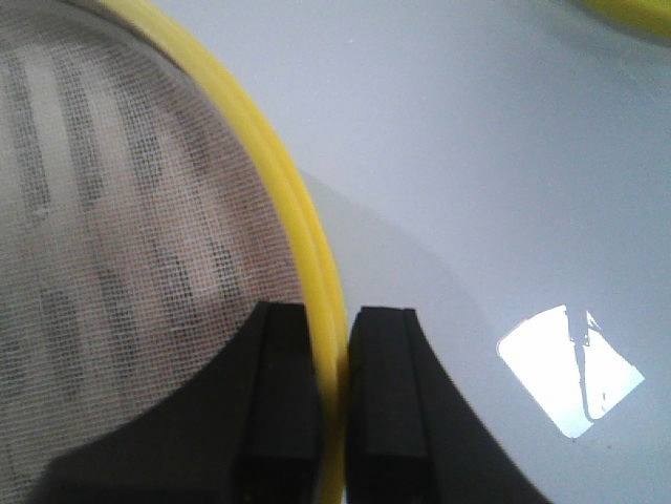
Out of pixel (235,41) and pixel (36,382), which one is the farther away?
A: pixel (235,41)
B: pixel (36,382)
A
Pixel (160,453) to pixel (445,249), how far?
A: 78.7 centimeters
B: 18.7 centimeters
C: 38.4 centimeters
B
I want to know how far pixel (445,249) is from the camera.
A: 84.0 centimeters
B: 157.5 centimeters
C: 23.9 centimeters
D: 44.8 centimeters
C
i need the depth for pixel (77,109)
A: 16.1 centimeters
B: 3.9 centimeters
C: 7.9 centimeters
A
From where the camera stands, is pixel (160,453) or pixel (585,120) closer?
A: pixel (585,120)
B: pixel (160,453)
B
Quick sanity check: pixel (650,165) more than 50 centimeters out from the camera?
A: Yes
B: No
B
